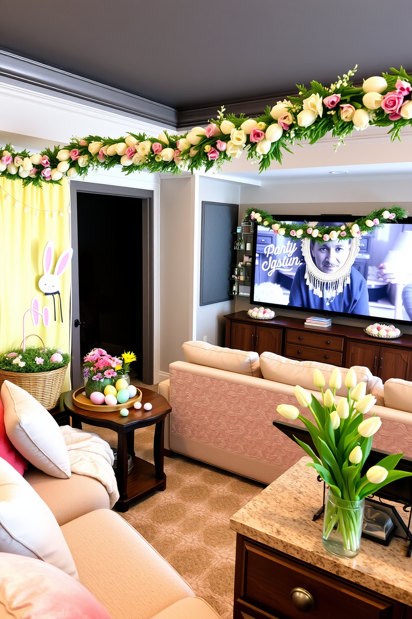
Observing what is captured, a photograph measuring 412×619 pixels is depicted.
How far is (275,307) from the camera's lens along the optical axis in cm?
575

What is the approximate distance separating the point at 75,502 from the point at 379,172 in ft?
13.2

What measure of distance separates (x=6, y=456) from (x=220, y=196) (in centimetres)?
415

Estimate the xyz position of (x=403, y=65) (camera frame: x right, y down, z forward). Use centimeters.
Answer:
(134, -165, 317)

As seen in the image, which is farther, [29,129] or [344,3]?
[29,129]

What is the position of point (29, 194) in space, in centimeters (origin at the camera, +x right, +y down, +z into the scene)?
(-138, -90, 366)

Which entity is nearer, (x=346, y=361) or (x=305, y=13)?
(x=305, y=13)

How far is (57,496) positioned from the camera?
7.06ft

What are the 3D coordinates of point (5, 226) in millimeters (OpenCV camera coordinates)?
(-1523, -627, 3562)

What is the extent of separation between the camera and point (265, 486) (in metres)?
3.21

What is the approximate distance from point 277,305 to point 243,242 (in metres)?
0.91

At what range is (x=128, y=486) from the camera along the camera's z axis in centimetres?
303

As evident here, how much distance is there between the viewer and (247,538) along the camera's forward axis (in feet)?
4.60

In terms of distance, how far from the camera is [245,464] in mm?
3188

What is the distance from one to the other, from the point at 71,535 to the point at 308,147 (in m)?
3.72

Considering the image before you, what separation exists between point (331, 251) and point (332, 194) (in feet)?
2.19

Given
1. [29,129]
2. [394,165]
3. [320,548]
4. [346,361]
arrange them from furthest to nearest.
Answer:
[346,361] → [394,165] → [29,129] → [320,548]

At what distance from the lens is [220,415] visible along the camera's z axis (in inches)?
126

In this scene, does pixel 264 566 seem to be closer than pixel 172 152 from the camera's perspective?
Yes

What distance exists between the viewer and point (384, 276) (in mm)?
4945

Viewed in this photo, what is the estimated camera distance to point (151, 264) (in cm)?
519

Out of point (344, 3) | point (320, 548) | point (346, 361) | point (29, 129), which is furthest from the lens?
point (346, 361)

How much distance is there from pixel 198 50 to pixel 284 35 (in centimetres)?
55
